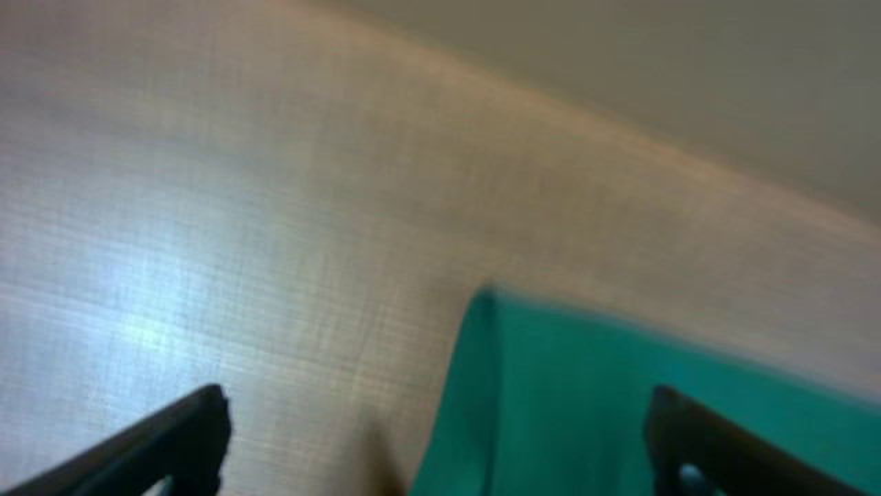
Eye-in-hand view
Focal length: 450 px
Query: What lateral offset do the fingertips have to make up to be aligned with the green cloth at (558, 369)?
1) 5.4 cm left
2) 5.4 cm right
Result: 2
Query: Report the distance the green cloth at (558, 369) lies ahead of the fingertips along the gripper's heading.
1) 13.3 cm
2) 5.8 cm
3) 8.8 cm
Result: 3
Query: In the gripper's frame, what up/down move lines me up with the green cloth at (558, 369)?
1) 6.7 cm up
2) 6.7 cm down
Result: 2
